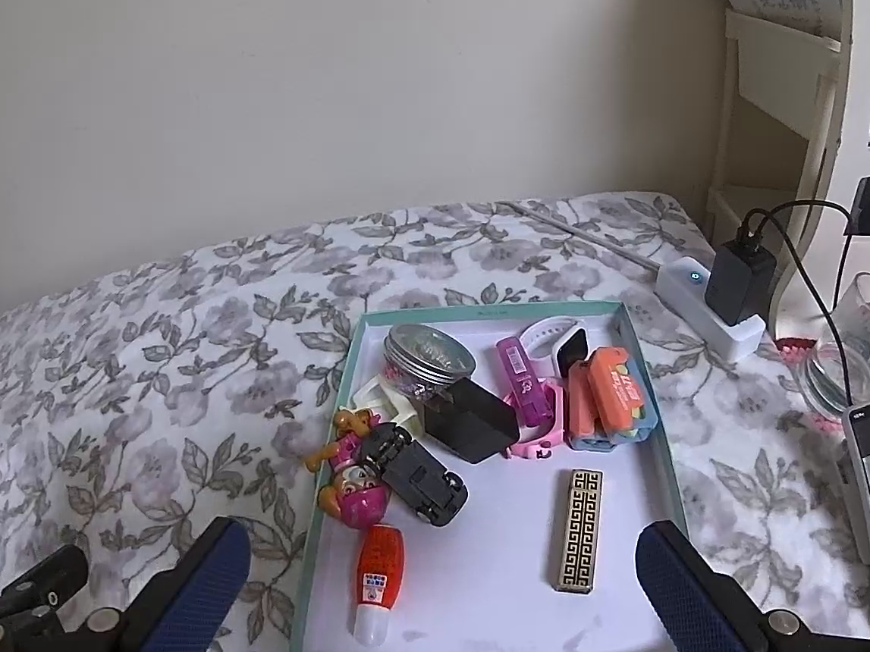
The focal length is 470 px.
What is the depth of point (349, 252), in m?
0.54
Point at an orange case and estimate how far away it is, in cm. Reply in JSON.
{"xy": [617, 393], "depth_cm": 29.8}
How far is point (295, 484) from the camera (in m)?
0.34
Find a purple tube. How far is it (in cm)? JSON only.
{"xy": [524, 382], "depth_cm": 33.3}
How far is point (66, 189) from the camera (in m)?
0.54
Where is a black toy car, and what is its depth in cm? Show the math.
Pixel: (420, 474)
Opposite edges: (366, 435), (458, 511)
Size in pixels = sqrt((458 - 366)^2 + (511 - 435)^2) = 119 px
Physical size ≈ 7.6 cm
Depth = focal length * physical size / size in pixels = 470 * 7.6 / 119 = 30.0 cm
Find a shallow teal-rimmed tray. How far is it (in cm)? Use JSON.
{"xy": [664, 474], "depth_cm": 28.4}
